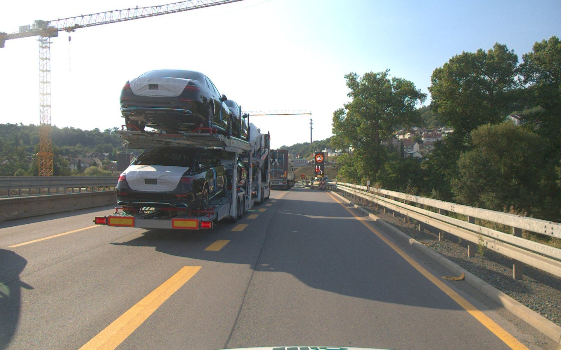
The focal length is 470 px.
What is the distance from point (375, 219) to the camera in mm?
16146

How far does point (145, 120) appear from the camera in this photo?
34.4 ft

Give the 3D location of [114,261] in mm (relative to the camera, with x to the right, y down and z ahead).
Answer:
(-2812, 1409, 7780)

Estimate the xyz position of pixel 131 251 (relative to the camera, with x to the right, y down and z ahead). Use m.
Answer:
(-3.04, 1.50, 9.32)

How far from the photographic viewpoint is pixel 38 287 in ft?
19.8

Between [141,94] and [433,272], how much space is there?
647 centimetres

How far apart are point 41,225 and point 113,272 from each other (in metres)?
6.96

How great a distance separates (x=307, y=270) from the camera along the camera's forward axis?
7453mm

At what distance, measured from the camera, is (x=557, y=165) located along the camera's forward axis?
73198mm

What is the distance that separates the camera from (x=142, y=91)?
9.61 meters

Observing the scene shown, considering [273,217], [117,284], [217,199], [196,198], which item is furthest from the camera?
[273,217]

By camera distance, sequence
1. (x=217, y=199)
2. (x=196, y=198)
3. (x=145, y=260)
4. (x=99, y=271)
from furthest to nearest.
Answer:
(x=217, y=199) → (x=196, y=198) → (x=145, y=260) → (x=99, y=271)

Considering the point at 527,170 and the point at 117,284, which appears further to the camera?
the point at 527,170

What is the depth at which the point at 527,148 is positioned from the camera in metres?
72.9

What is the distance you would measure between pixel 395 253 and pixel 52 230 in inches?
326

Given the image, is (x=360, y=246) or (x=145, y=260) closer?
(x=145, y=260)

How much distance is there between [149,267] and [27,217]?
28.2 ft

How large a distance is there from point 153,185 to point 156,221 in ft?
6.59

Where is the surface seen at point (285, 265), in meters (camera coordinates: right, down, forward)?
(0.00, 1.48, 7.85)

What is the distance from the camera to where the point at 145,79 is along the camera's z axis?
31.5ft

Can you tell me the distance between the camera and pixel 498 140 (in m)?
73.9

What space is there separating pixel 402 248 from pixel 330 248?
1.52 meters
